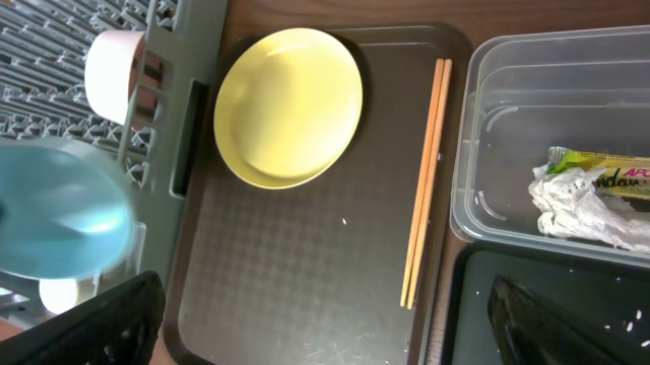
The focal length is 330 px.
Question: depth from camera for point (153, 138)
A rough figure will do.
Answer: It's roughly 37cm from the lens.

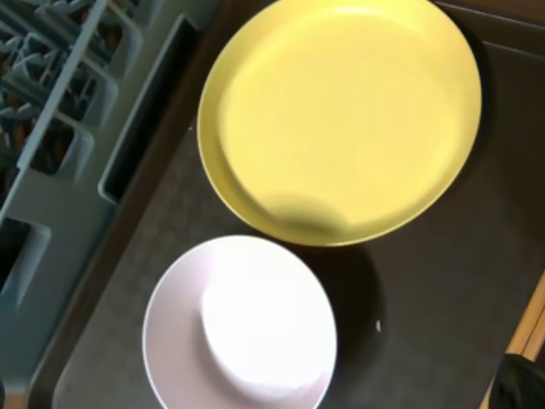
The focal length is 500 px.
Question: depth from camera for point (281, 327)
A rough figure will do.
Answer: It's roughly 32cm from the lens.

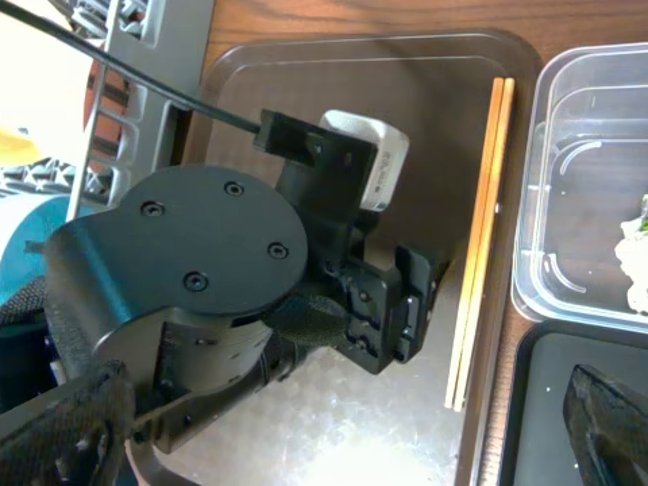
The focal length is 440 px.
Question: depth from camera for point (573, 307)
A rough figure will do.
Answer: It's roughly 27cm from the lens.

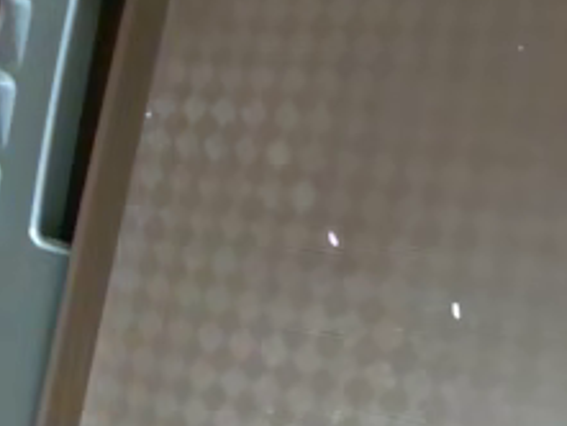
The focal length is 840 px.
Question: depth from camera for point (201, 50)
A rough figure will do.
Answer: It's roughly 42cm from the lens.

